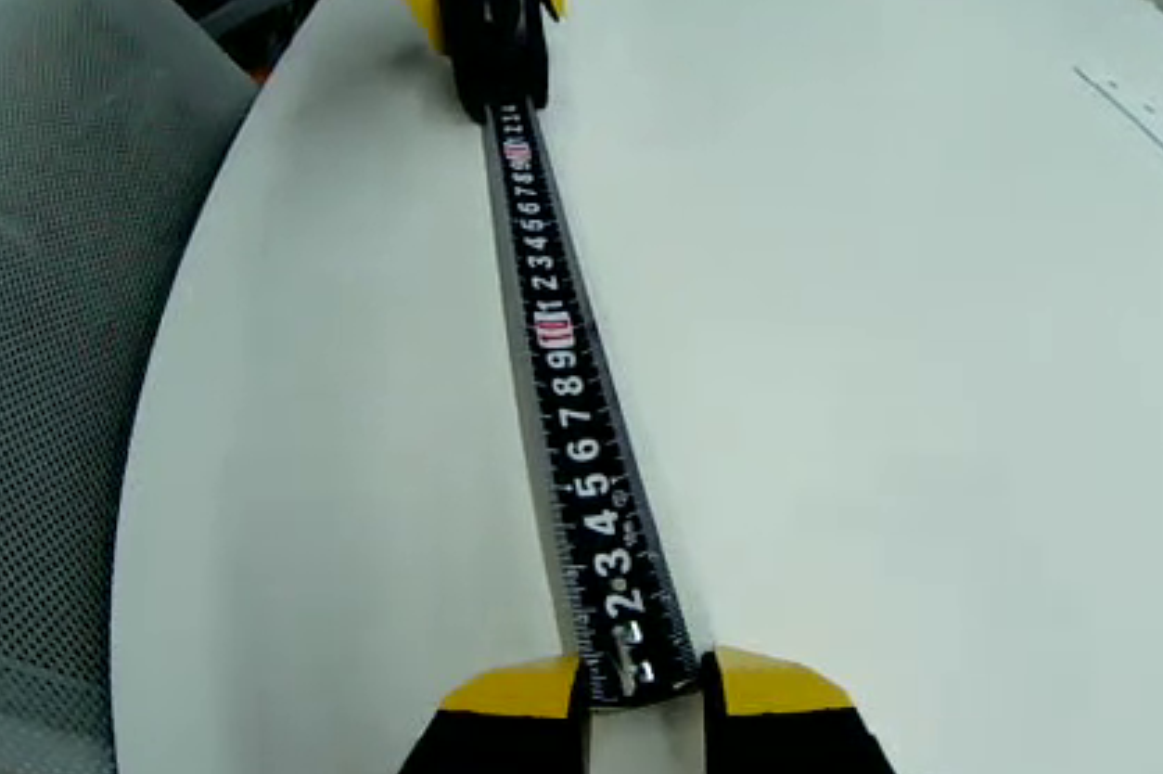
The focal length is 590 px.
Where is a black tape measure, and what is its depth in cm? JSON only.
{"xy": [602, 544], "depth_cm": 12.6}
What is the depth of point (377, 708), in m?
0.121
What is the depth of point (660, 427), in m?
0.162
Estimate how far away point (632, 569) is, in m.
0.122
